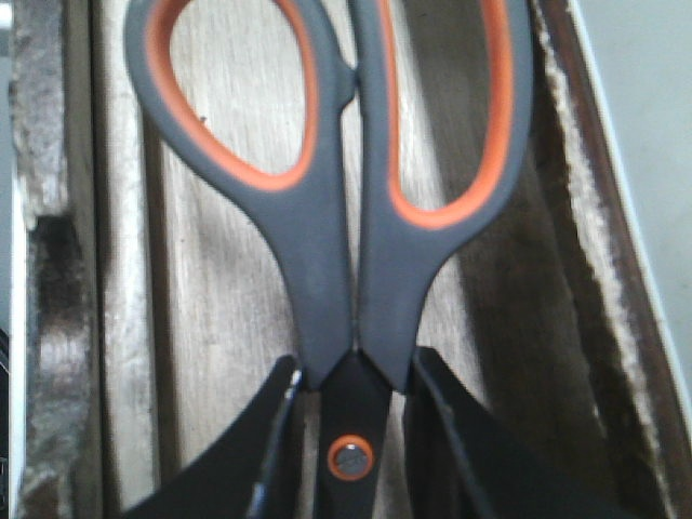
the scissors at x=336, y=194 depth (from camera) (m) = 0.09
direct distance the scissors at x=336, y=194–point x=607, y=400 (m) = 0.07
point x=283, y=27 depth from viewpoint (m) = 0.19
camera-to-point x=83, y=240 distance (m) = 0.10
